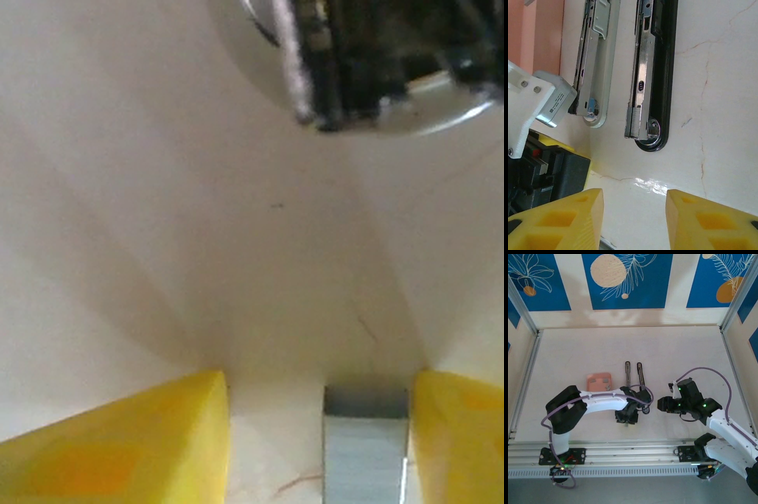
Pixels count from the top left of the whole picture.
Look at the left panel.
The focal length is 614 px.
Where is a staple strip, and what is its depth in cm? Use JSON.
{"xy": [366, 478], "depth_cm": 9.7}
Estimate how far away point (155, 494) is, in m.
0.06
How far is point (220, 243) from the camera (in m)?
0.08
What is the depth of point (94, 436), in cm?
7.2
